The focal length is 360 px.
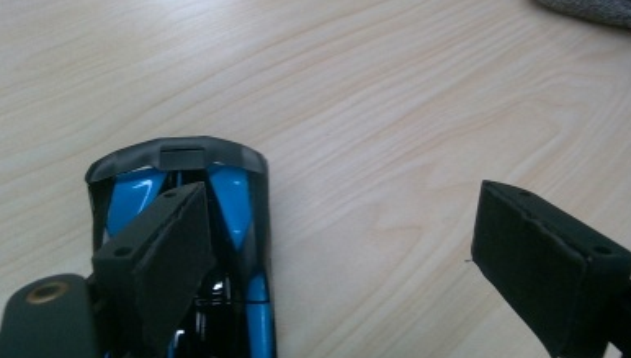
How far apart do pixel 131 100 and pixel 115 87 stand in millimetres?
13

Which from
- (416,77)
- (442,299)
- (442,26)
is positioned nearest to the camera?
(442,299)

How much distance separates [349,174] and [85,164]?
127mm

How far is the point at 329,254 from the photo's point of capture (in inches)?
6.42

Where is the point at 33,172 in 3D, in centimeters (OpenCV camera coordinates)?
(-13.0, -0.3, 16.0)

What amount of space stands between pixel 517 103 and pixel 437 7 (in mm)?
86

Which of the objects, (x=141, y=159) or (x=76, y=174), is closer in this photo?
(x=141, y=159)

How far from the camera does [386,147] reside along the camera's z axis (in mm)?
191

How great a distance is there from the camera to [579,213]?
0.191 meters

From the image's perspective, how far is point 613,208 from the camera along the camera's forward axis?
19.5cm

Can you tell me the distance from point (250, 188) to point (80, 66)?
0.130 meters

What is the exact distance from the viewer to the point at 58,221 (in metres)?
0.152

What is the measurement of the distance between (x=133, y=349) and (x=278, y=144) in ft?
0.430

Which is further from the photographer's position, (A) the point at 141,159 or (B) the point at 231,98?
(B) the point at 231,98

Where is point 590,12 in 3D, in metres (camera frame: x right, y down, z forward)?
(0.191, -0.116, 0.249)

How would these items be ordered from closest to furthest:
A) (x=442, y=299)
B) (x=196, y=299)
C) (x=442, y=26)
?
1. (x=196, y=299)
2. (x=442, y=299)
3. (x=442, y=26)

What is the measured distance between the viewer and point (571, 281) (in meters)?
0.064

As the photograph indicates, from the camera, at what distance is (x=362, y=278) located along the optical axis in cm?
16.0

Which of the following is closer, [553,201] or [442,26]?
[553,201]

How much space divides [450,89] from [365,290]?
0.433 ft

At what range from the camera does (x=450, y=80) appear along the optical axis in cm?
21.8

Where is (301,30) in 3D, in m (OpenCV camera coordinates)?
(-0.009, -0.092, 0.219)

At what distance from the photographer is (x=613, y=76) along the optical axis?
24.0cm
